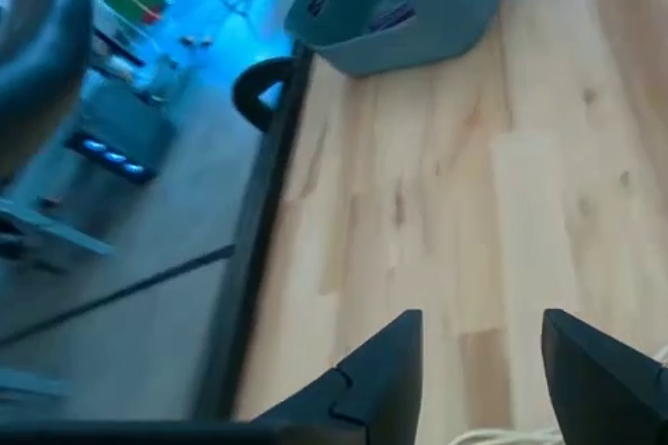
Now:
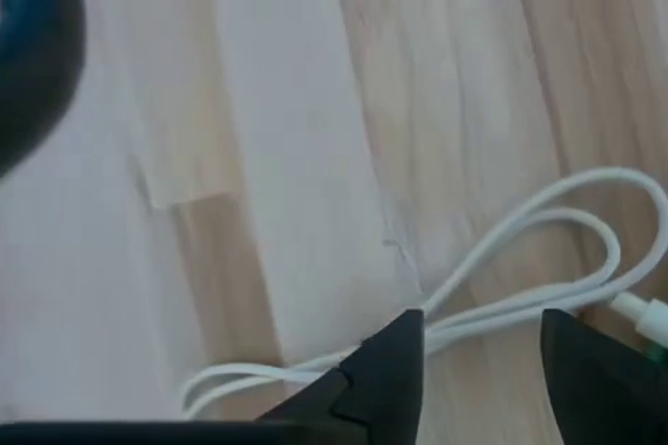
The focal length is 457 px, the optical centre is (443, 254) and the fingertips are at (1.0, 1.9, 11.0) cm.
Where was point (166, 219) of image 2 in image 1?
[455, 343]
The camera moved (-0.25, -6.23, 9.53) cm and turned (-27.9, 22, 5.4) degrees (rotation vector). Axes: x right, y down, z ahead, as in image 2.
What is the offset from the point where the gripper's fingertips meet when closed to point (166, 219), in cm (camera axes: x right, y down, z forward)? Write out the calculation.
Same point in image 1: (455, 343)
Lens distortion: small
With the camera's turn undone = (455, 343) rotated by (27.9, -22, -5.4) degrees = (264, 119)
Parallax in y = 119 - 219 = -100 px
Pixels from centre = 119 - 254 = -135 px
Depth = (focal length · move down - pixels from centre · move ahead) / parallax = (457 · (-6.23) - (-135) · 9.53) / (-100) = (-2847.11 - (-1286.55)) / (-100) = -1560.56 / (-100) = 15.6 cm
Right of the camera = (x - centre x) · depth / focal length = (166 - 443) · 15.6 / 457 = -9.5 cm
Down from the camera = (y - centre y) · depth / focal length = (219 - 254) · 15.6 / 457 = -1.2 cm
Offset = (right, down, depth) - fingertips = (-9.5, -1.2, 15.6) - (1.0, 1.9, 11.0) = (-10.5, -3.1, 4.6) cm
Would closing now pinch that exact spot? no
